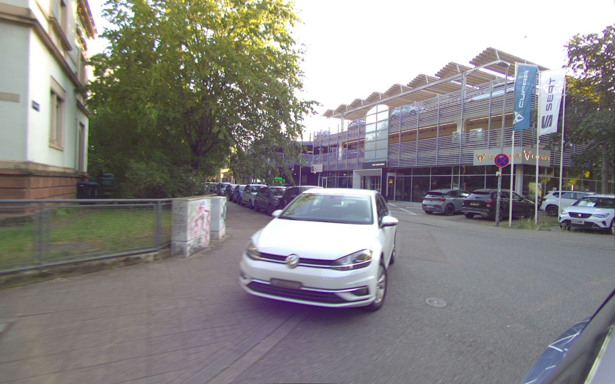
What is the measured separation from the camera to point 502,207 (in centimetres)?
1598

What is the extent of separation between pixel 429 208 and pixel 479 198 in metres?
3.39

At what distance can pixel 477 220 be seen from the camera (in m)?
15.9

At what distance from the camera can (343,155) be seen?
122ft

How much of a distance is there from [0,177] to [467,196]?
61.1 feet

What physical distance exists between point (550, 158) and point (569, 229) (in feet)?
33.0

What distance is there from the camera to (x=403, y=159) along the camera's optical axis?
93.4 feet

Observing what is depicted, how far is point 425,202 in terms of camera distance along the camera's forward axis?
19.8 metres

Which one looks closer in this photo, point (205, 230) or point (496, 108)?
point (205, 230)

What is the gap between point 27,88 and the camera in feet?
25.2

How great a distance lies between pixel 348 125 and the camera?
3621 centimetres

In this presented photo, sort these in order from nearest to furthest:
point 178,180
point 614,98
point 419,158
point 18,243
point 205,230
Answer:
point 18,243 < point 205,230 < point 178,180 < point 614,98 < point 419,158

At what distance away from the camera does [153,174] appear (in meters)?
14.1

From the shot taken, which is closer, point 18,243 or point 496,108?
point 18,243

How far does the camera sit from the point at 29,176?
304 inches

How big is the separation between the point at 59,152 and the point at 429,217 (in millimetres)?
16440

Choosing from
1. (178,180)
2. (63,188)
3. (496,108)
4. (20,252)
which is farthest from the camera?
(496,108)

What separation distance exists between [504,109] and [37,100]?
24708mm

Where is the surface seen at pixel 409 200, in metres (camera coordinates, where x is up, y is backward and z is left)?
(-1.02, -28.84, -9.63)

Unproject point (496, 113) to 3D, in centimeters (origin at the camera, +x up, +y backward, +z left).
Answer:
(566, -2502, -1520)

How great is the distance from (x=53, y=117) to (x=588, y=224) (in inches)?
796

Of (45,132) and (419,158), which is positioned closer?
(45,132)

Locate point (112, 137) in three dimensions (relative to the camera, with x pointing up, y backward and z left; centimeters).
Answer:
(240, -1569, 942)
